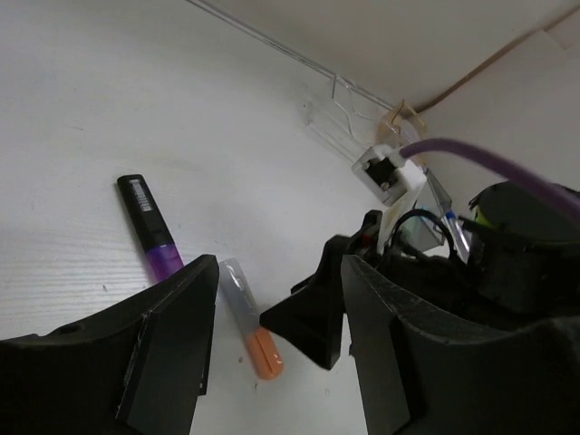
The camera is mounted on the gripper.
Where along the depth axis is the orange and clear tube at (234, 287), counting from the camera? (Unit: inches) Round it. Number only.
13
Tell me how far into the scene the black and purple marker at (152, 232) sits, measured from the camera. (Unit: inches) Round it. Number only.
12
